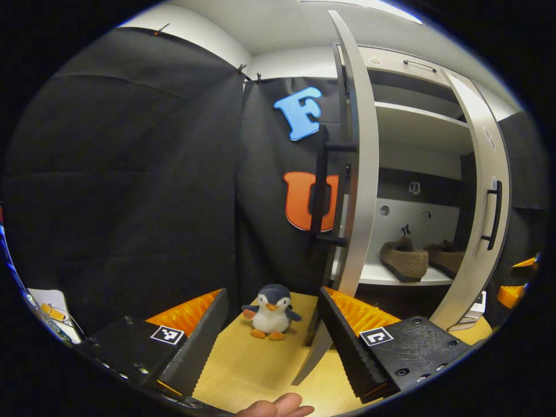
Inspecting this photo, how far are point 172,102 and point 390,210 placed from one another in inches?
39.50

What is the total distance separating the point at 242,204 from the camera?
0.964 metres

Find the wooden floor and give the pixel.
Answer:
(258,370)

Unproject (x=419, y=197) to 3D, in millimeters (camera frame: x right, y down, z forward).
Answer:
(513, -46, 527)

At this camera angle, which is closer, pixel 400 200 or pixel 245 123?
pixel 400 200

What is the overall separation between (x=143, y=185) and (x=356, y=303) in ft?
2.493

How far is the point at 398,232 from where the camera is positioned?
553 millimetres

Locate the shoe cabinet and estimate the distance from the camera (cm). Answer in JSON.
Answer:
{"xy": [414, 133], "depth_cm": 42.4}

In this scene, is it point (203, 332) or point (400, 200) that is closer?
point (203, 332)

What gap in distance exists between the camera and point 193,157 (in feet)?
2.406

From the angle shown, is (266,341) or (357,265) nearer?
(357,265)

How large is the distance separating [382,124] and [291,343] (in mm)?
875

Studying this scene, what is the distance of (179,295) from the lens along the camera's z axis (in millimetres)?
696

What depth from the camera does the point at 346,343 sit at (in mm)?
70

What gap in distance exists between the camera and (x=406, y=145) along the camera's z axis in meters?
0.535

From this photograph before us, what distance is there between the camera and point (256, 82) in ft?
3.081

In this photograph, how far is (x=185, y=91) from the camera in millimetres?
606

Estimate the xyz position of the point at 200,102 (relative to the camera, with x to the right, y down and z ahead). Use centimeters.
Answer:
(-37.6, -58.1, 69.4)

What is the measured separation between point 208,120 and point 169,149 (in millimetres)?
259
